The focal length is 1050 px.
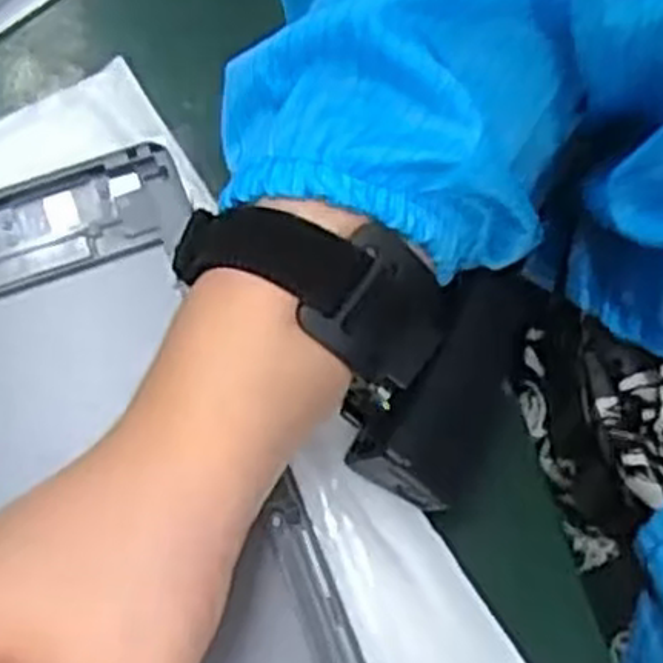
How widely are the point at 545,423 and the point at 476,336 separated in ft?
0.367

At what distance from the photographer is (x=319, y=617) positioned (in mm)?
318

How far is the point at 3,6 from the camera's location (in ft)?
1.277

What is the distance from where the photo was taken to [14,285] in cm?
34.8

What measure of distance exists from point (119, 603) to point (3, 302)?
0.138 meters

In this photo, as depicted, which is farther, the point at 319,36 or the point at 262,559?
the point at 262,559

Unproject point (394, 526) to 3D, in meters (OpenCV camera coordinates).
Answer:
(0.018, 0.059, 0.334)

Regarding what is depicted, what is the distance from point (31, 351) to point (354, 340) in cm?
12.0

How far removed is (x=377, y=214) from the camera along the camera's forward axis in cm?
28.9

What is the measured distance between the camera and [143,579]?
0.814 ft

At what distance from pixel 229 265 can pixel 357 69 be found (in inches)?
2.57

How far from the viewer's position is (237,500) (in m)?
0.261

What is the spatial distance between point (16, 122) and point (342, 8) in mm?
152

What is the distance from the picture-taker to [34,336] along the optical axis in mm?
345

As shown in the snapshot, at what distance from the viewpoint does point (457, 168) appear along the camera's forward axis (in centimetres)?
28.5

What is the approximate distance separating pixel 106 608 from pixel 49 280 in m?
0.140

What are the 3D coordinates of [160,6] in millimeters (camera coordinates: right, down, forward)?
(-68, -129, 405)

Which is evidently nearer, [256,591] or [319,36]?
[319,36]

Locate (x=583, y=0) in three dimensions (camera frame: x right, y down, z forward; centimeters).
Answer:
(5.8, -7.7, 24.7)

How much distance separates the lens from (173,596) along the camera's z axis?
9.82 inches
